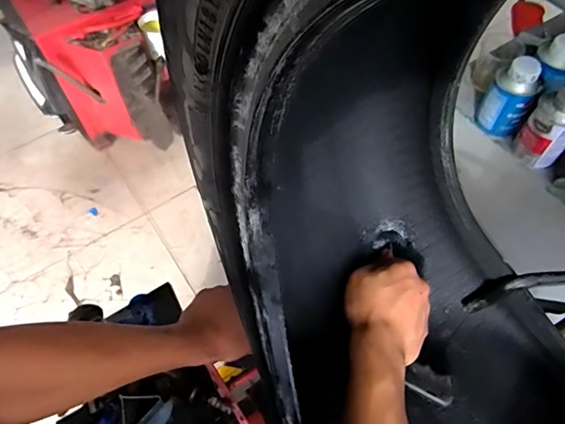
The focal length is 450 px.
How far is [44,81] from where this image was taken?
163.4cm

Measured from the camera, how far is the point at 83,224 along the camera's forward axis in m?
1.720

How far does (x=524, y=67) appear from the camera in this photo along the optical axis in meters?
0.618

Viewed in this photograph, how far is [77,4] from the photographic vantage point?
4.899 feet

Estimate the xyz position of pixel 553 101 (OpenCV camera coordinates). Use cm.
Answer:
(35.8, -14.6, 60.0)

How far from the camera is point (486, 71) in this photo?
75.2 centimetres

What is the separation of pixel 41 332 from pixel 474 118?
651 millimetres

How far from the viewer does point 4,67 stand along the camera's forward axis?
87.52 inches

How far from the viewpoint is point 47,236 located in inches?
67.56

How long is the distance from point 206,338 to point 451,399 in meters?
0.249

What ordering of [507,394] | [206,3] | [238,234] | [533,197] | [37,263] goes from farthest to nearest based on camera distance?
[37,263] > [533,197] > [507,394] > [238,234] > [206,3]

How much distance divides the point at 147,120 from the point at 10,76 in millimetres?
913

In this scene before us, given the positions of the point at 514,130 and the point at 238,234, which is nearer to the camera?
the point at 238,234

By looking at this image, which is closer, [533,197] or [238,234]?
[238,234]

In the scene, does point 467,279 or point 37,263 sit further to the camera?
point 37,263

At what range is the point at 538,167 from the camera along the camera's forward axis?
658mm

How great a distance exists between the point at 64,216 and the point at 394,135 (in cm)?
161.4

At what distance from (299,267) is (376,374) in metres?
0.136

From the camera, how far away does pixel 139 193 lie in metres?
1.749

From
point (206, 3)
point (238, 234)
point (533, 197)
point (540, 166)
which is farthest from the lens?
point (533, 197)

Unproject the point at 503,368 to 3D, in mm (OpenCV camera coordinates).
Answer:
(223, 157, 458)

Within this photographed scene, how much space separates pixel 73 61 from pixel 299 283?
1.448m

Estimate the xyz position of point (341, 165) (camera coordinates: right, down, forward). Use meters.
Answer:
(0.060, -0.047, 0.463)
